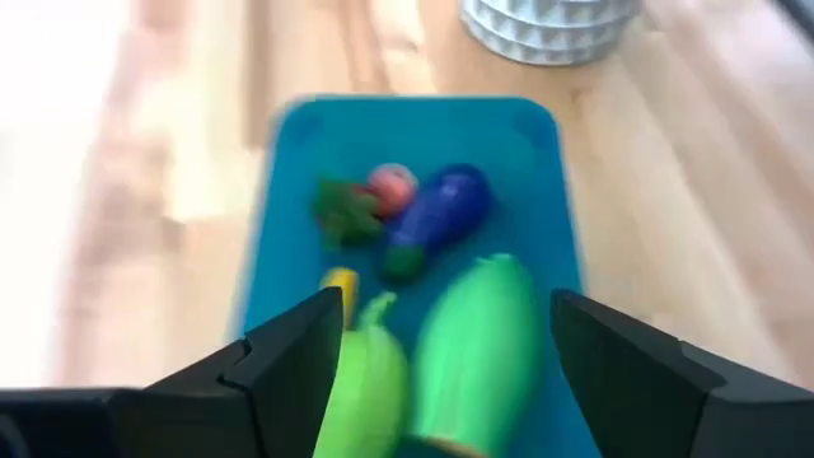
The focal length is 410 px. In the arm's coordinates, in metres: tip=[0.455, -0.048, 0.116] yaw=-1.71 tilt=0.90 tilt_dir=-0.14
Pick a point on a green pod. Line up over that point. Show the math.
Green pod: pixel (478, 354)
Spot straight below the gripper: (438, 362)
Offset right in the image ≈ 0.016 m
Offset up in the image ≈ 0.002 m
Image right, in the arm's axes = (cos(yaw), sin(yaw)) = (cos(-1.71), sin(-1.71)) = (-0.139, -0.990)
Image up, in the arm's axes = (-sin(yaw), cos(yaw)) = (0.990, -0.139)
Move = offset right × image right + offset up × image up = 0.016 × (-0.139, -0.990) + 0.002 × (0.990, -0.139) = (0.000, -0.016) m
Goal = tip + move = (0.455, -0.048) + (0.000, -0.016) = (0.455, -0.064) m
Distance to move = √(0.000² + (-0.016)²) = 0.016 m
Already lined up (within 0.02 m)? 0.016 < 0.02, so yes
